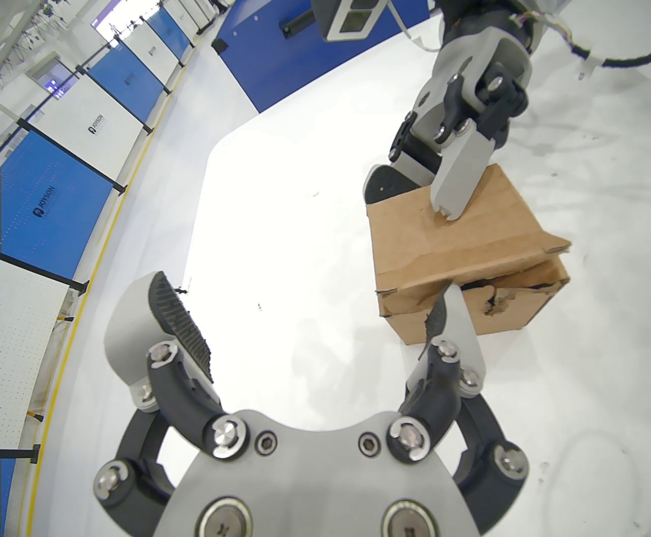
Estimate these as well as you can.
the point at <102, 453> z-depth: 4.1 feet
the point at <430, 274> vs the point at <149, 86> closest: The point at <430, 274>
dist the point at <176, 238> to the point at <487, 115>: 7.0 feet
